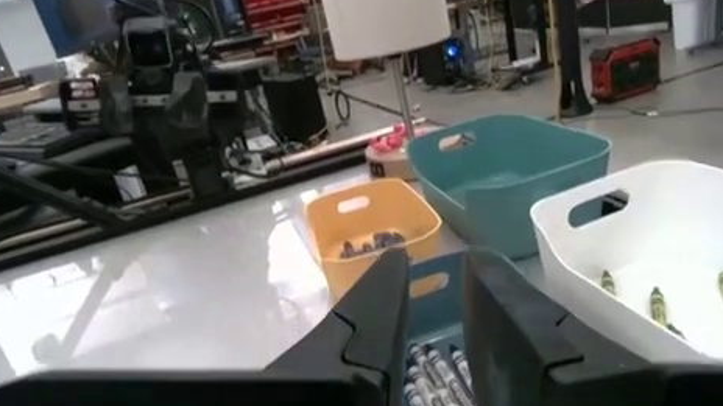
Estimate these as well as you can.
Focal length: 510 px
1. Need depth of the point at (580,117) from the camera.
About 307.6 centimeters from the camera.
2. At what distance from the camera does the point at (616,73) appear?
It's about 337.9 centimeters away.
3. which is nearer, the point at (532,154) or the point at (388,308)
Looks like the point at (388,308).
